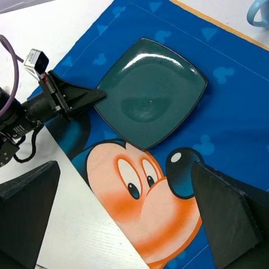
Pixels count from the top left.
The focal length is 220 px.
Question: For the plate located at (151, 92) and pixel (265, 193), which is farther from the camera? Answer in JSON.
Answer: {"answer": "plate located at (151, 92)"}

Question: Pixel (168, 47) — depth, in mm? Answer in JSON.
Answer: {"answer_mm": 430}

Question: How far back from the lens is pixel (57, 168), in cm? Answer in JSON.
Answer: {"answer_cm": 14.4}

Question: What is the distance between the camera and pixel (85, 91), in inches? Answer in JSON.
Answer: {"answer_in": 17.4}

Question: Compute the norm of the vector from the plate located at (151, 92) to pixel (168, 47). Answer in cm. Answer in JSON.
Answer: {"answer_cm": 9.4}

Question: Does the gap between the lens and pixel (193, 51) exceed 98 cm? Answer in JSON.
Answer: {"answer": false}

